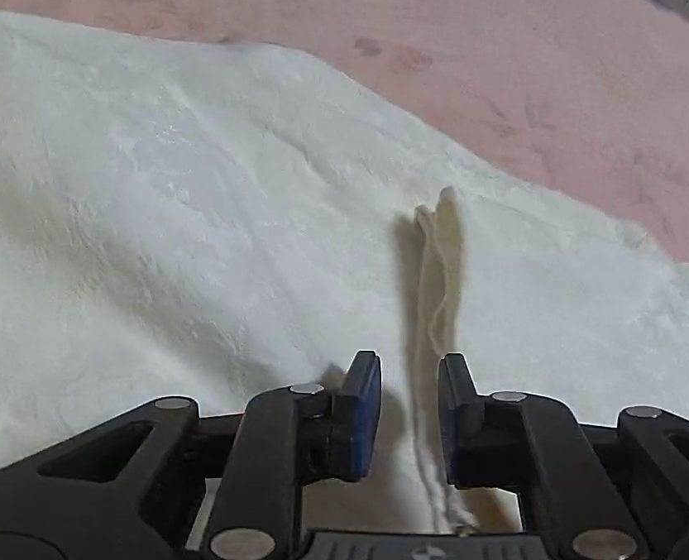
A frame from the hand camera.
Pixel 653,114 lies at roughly 16 in from the camera.
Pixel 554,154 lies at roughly 12 in from the camera.
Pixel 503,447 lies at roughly 4 in from the camera.
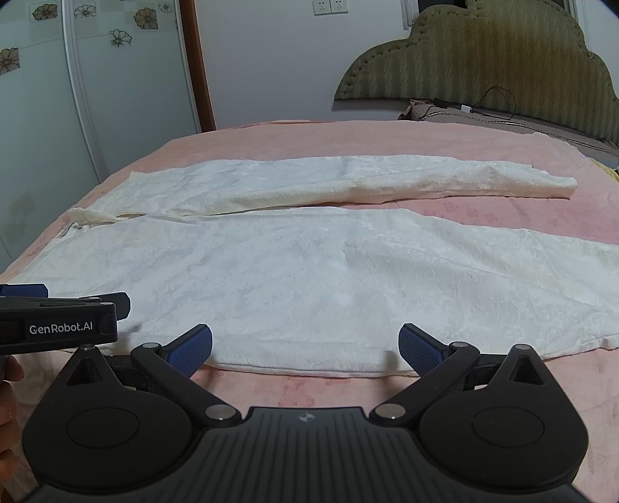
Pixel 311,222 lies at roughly 10 in from the camera.
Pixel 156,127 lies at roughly 41 in from the camera.
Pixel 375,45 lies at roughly 42 in from the camera.
